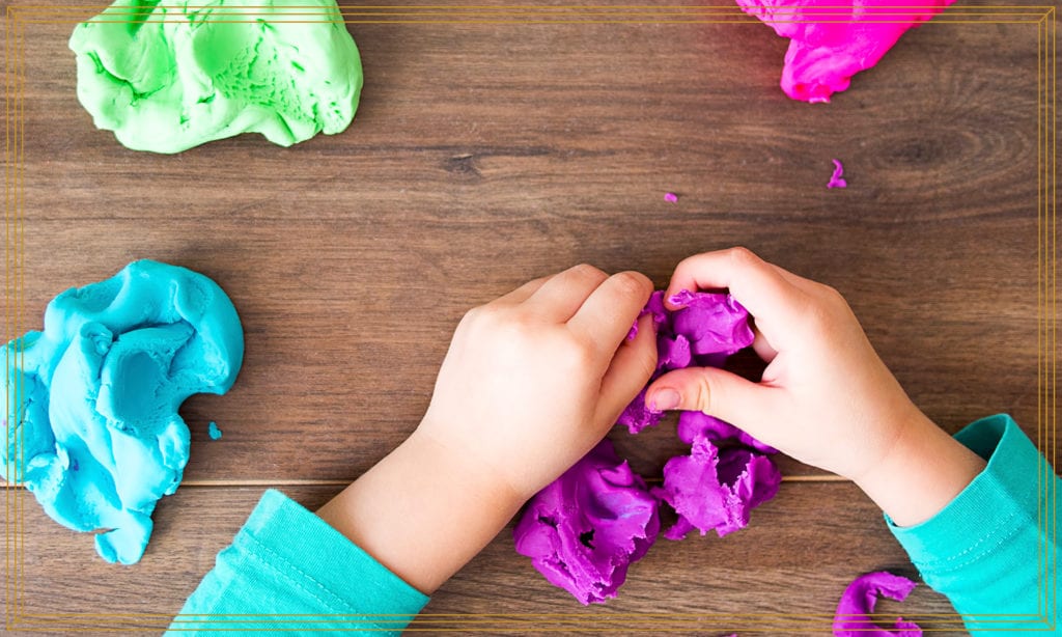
Depth to the lump of purple dough at (589,526), please.
[A] 24.1 centimetres
[B] 80.4 centimetres
[C] 13.2 centimetres
[D] 44.0 centimetres
D

Give me the depth of the shirt cuff at (326,556).
[A] 12.7 centimetres
[B] 41.8 centimetres
[C] 7.0 centimetres
[D] 23.1 centimetres
B

I want to know how far point (888,323) is from the camera.
[A] 46.0 centimetres
[B] 176.8 centimetres
[C] 90.2 centimetres
A

Estimate the camera's range to point (311,454).
[A] 45.3 centimetres
[B] 72.2 centimetres
[C] 28.5 centimetres
[D] 17.9 centimetres
A

How much distance lies between the lump of purple dough at (589,526) and the shirt cuff at (326,556), point to point?
[A] 9.8 centimetres
[B] 4.6 centimetres
A

Guess how far point (397,418) is from the lens.
[A] 45.5 centimetres
[B] 21.6 centimetres
A

